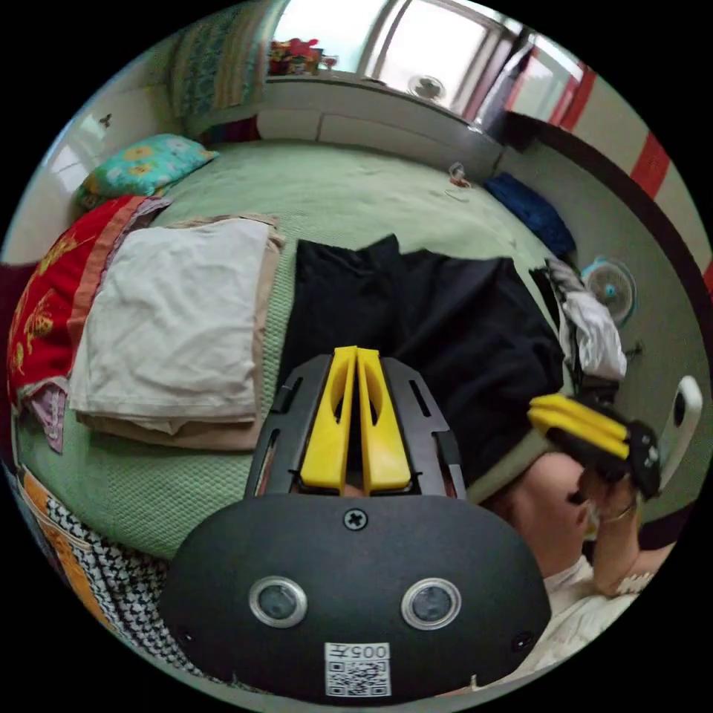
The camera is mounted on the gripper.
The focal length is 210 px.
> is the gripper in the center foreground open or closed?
closed, or very nearly
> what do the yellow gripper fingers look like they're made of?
They look like they're made of plastic.
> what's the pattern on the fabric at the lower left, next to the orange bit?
It has a black and white houndstooth-style pattern.
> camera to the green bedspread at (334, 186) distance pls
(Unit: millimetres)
479
